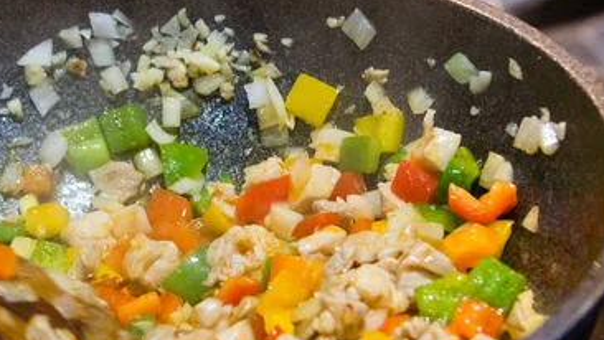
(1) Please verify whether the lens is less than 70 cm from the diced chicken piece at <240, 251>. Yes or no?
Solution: yes
